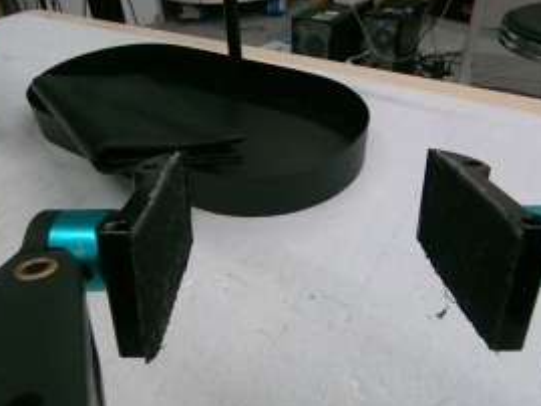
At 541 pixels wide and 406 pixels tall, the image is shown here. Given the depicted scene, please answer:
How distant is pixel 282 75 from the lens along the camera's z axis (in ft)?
1.223

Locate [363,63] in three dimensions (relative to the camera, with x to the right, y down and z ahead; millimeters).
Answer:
(373, -563, 1764)

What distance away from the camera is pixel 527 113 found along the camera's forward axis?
35.4 centimetres

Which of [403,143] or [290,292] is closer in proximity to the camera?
[290,292]

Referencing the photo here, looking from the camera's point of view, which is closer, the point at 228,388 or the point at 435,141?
the point at 228,388

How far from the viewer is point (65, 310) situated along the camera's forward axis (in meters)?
0.062

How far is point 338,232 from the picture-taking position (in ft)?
0.828

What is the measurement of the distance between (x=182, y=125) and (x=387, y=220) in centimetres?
14.1

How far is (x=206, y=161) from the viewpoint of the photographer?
26.6 centimetres

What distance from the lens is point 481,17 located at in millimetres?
1542

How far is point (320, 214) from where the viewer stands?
0.265 meters

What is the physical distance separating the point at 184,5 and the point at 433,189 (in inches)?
125.14

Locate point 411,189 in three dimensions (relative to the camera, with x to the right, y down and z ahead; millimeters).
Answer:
(90, -8, 280)

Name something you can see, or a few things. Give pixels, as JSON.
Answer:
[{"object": "tray", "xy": [318, 155]}]

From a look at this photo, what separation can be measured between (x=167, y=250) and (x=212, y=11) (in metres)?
3.189

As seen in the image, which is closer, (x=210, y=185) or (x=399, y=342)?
(x=399, y=342)

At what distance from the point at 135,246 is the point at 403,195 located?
227 millimetres

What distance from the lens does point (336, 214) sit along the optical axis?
0.264m
